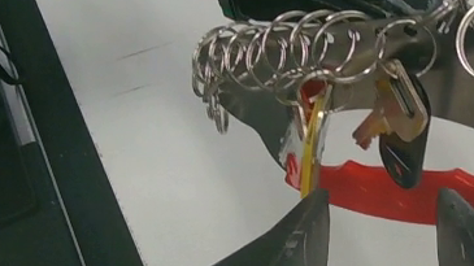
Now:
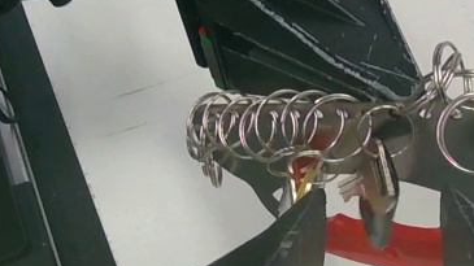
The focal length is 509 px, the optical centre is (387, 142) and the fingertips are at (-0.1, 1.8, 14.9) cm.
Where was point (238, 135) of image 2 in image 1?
[245, 67]
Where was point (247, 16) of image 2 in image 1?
out of view
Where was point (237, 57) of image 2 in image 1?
out of view
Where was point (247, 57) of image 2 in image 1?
out of view
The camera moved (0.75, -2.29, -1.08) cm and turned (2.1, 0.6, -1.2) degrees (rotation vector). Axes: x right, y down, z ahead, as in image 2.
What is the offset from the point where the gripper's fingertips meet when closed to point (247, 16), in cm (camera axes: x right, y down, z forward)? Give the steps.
In image 1: out of view, so can't triangulate
Depth ≈ 17.2 cm
Right of the camera = (x - centre x) × depth / focal length = (247 - 387) × 17.2 / 509 = -4.7 cm
Down from the camera = (y - centre y) × depth / focal length = (16 - 142) × 17.2 / 509 = -4.3 cm
From the fingertips = (right, down, depth) - fingertips = (-4.7, -4.3, 17.2) - (-0.1, 1.8, 14.9) = (-4.6, -6.1, 2.3) cm
Between the fingers? no
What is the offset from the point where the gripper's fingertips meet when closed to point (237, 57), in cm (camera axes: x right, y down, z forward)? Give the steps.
In image 1: out of view, so can't triangulate
Depth ≈ 19.2 cm
Right of the camera = (x - centre x) × depth / focal length = (237 - 387) × 19.2 / 509 = -5.7 cm
Down from the camera = (y - centre y) × depth / focal length = (57 - 142) × 19.2 / 509 = -3.2 cm
From the fingertips = (right, down, depth) - fingertips = (-5.7, -3.2, 19.2) - (-0.1, 1.8, 14.9) = (-5.6, -5.0, 4.3) cm
Between the fingers? no
